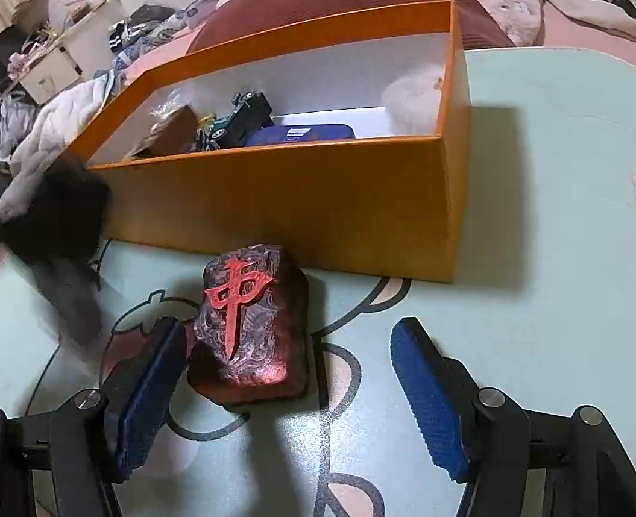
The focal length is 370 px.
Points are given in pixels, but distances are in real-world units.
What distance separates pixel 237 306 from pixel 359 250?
0.050m

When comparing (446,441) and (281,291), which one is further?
(281,291)

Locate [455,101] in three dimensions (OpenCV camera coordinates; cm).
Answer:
(5.0, -5.5, 11.7)

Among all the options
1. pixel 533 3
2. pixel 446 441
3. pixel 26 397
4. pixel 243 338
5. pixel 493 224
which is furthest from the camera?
pixel 533 3

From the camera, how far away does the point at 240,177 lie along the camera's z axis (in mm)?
125

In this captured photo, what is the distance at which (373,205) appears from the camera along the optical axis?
117 millimetres

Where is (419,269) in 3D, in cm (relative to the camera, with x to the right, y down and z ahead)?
(3.9, 0.5, 13.9)

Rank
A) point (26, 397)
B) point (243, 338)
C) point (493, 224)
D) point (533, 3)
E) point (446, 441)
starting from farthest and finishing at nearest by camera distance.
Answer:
point (533, 3) → point (26, 397) → point (493, 224) → point (243, 338) → point (446, 441)

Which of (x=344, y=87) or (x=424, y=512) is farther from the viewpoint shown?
(x=344, y=87)

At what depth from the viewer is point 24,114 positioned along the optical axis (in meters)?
1.149

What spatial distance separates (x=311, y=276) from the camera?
0.164 m

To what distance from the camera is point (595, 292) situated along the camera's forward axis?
0.364ft

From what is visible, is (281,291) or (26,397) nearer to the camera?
(281,291)

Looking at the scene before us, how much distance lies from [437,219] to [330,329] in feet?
0.200

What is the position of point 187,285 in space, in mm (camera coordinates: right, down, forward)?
(-68, 15, 185)

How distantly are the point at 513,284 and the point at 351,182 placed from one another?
75 mm

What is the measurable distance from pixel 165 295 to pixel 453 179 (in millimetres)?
153

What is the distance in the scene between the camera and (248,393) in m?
0.120

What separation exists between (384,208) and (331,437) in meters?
0.080

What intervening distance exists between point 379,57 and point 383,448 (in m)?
0.190

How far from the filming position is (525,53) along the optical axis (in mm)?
213

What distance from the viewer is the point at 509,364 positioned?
0.111m

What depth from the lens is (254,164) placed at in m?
0.117
